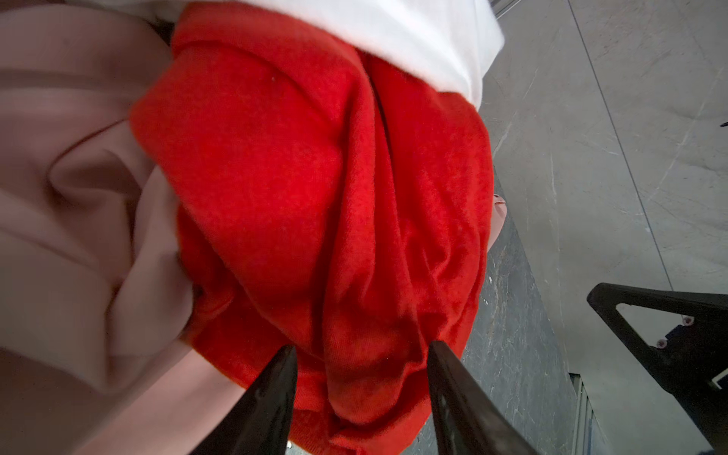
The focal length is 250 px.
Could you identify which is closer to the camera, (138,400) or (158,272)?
(158,272)

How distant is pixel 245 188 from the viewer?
7.0cm

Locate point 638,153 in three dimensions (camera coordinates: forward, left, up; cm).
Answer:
(41.7, -45.1, 9.6)

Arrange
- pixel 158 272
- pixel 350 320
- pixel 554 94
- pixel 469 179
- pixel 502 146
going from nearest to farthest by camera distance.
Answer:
pixel 158 272, pixel 350 320, pixel 469 179, pixel 554 94, pixel 502 146

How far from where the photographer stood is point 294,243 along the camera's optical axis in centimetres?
8.0

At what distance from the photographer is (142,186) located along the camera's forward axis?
8.4 centimetres

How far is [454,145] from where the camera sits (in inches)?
4.48

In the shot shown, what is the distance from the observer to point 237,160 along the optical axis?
0.069 metres

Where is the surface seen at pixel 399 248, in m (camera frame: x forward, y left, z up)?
(0.101, -0.014, -0.012)

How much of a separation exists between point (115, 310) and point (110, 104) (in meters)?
0.065

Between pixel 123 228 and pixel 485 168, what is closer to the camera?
pixel 123 228

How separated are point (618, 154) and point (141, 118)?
61.9cm

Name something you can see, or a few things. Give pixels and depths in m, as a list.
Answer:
- red cloth (299, 176): 0.076 m

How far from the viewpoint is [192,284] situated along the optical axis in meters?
0.078

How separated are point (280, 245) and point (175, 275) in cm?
2.8

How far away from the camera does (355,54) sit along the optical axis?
0.285ft

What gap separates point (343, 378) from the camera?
0.316 ft

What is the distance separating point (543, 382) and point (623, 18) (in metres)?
0.556
